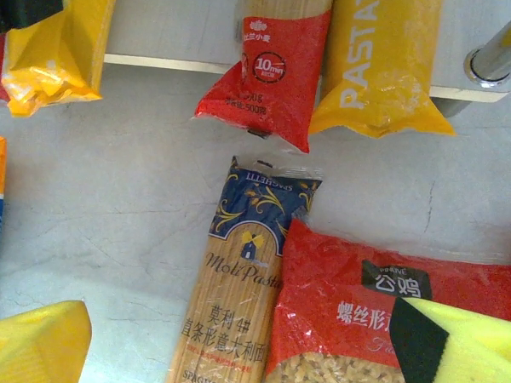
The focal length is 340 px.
**Question:** If the gripper pulled the yellow pack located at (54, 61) sideways toward itself, which way would the yellow pack slide, right or left, from the camera's view?
**Answer:** right

**Question:** A person stands in front of the camera, facing it. Which of their hands, right or left, is farther from the yellow pack?
**Answer:** left

